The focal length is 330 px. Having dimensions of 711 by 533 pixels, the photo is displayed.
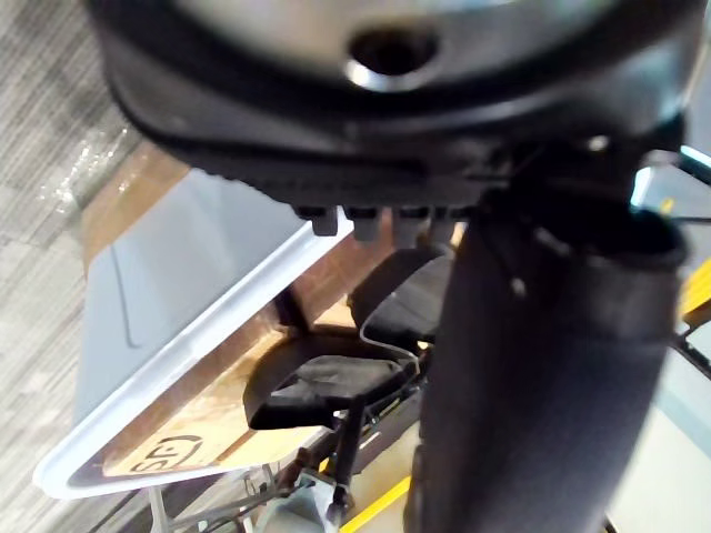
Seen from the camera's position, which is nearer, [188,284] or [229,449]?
[188,284]

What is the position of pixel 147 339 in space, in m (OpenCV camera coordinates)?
(-0.227, 0.056, 0.339)

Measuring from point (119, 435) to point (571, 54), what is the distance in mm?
492

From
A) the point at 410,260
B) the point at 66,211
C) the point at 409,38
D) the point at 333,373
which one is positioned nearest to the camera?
the point at 409,38

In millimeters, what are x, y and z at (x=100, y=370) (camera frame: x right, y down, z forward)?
(-291, 92, 359)

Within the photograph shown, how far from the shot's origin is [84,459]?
33.6cm

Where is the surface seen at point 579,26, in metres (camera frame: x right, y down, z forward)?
(0.024, -0.030, 0.038)

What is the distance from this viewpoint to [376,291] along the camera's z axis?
32.5 cm

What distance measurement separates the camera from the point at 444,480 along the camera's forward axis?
0.065 metres

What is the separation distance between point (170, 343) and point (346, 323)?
17.4 cm

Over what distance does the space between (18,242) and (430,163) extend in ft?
3.197

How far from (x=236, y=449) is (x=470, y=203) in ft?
1.864

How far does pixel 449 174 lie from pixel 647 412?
45mm

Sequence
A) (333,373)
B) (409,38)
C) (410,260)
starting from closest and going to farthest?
(409,38) → (410,260) → (333,373)

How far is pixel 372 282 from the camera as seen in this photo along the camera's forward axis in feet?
1.079

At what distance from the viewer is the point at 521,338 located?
48 mm

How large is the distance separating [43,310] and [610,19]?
3.695 feet

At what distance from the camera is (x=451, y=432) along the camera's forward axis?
63 mm

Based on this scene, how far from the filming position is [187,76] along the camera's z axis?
44 mm

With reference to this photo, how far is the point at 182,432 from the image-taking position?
0.400m

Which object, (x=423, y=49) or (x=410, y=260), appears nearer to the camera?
(x=423, y=49)

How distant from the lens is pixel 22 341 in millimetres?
825

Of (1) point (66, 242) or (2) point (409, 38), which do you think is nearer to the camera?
(2) point (409, 38)
